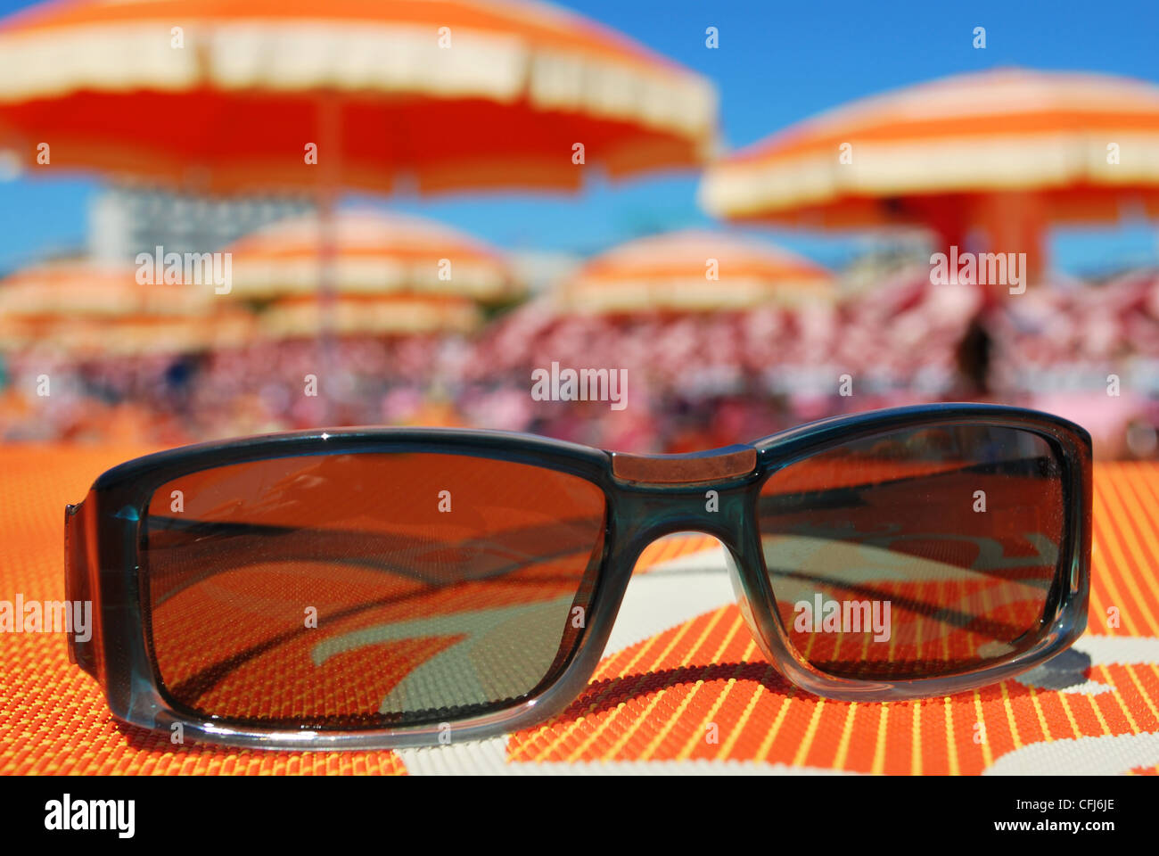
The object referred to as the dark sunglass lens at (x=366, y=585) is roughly 58mm long.
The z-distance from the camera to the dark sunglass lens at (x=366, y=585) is 181mm.
